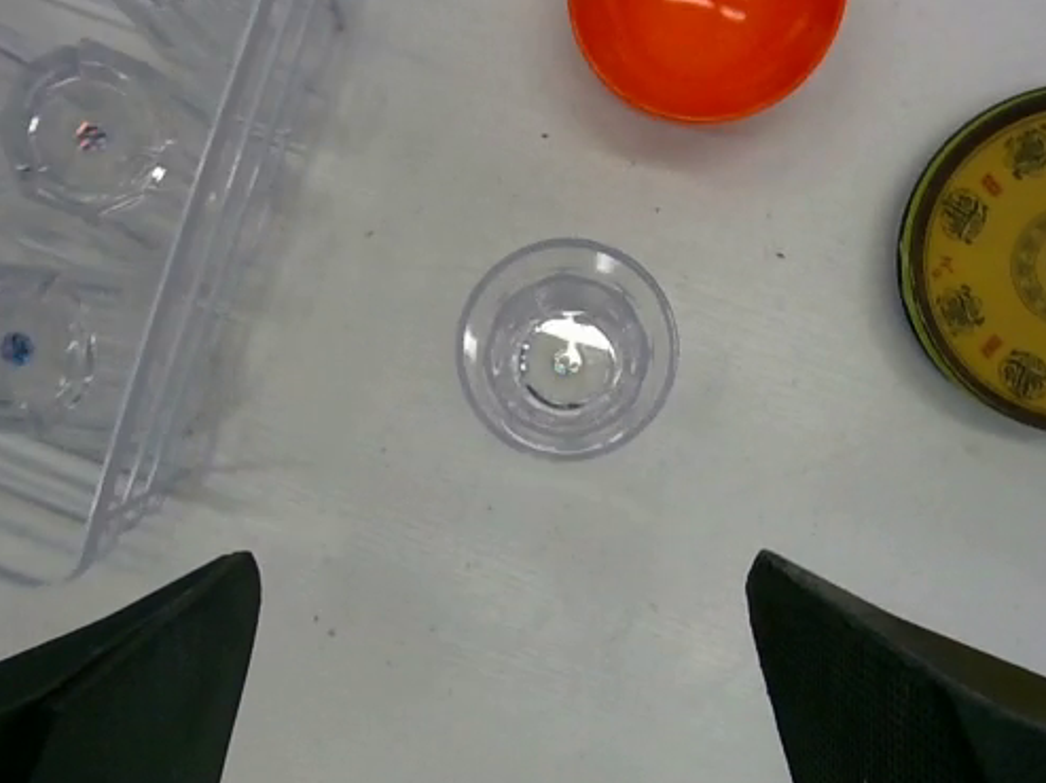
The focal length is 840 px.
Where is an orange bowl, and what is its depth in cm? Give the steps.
Position in the image: (701, 22)
Edge pixels: (572, 24), (839, 24)
Span in the image = 839 - 572 = 267 px
Actual span ≈ 10.7 cm
Distance = focal length * actual span / span in the image = 840 * 10.7 / 267 = 33.7 cm
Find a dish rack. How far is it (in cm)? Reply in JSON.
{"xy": [28, 502], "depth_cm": 42.2}
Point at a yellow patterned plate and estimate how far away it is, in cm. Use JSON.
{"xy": [1034, 212], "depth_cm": 36.5}
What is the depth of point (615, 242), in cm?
39.3
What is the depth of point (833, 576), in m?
0.394
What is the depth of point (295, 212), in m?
0.403
